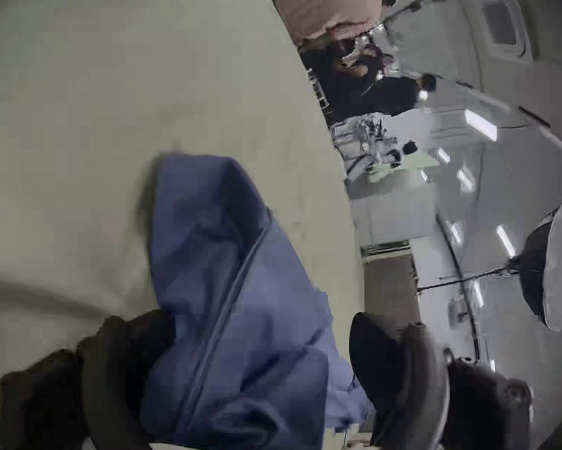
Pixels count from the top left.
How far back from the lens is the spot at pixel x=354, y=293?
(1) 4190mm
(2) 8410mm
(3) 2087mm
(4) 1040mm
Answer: 4
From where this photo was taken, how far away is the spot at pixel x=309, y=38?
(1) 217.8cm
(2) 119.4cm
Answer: 2
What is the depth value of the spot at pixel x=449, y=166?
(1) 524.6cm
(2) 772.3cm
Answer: 1
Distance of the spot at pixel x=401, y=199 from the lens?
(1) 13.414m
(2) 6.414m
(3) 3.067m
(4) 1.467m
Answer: 3
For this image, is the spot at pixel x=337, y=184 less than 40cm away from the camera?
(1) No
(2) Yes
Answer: 1
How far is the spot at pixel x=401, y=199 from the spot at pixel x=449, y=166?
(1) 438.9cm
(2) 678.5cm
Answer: 1
